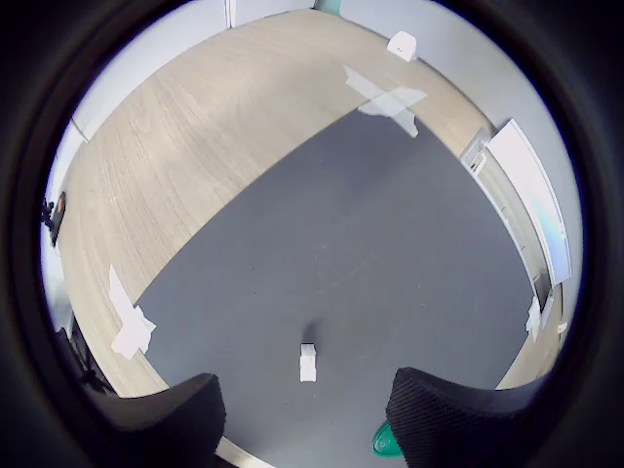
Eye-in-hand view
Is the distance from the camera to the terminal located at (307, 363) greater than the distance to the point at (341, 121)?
no
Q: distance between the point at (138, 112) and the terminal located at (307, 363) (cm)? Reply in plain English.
Close to 36.5 cm.
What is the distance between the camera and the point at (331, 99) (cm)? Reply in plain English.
Roughly 25.3 cm from the viewpoint.
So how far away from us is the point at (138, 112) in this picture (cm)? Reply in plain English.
The camera is 23.9 cm from the point at (138, 112).
